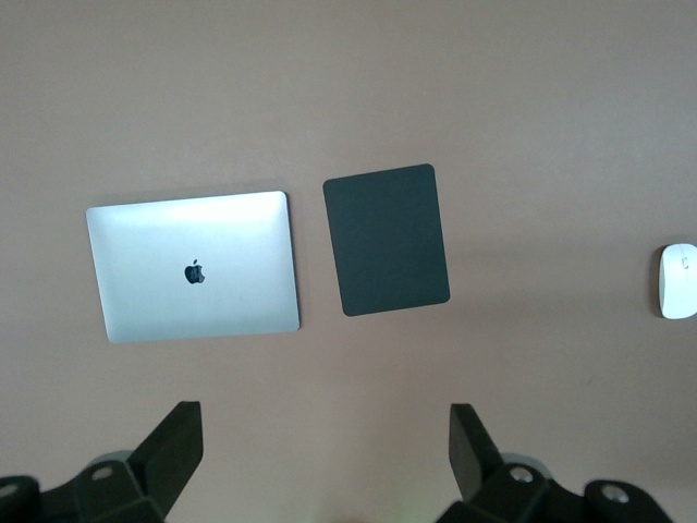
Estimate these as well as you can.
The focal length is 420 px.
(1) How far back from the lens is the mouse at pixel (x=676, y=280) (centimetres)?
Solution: 60.7 cm
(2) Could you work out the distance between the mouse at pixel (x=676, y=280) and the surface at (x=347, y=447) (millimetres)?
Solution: 556 mm
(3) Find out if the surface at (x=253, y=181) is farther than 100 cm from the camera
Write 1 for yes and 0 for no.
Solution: 0
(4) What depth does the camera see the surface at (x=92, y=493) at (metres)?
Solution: 0.097 m
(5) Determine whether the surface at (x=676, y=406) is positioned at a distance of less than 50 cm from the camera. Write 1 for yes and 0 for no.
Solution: 0
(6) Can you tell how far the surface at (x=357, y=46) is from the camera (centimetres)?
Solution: 59.4 cm
